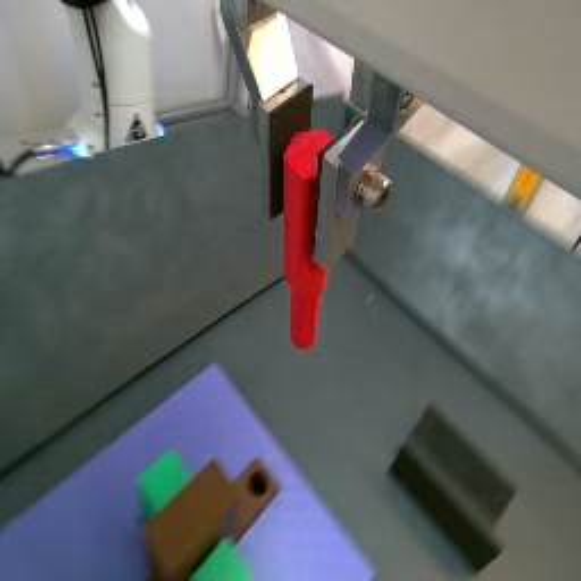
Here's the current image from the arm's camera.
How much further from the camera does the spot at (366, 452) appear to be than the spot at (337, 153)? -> 340 mm
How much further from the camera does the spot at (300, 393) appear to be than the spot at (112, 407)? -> 64 mm
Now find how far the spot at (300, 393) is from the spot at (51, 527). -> 292 mm
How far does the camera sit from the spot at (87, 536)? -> 290 mm
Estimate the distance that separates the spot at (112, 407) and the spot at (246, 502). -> 199 mm
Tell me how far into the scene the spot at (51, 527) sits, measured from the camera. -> 289 mm
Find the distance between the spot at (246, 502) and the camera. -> 322 mm
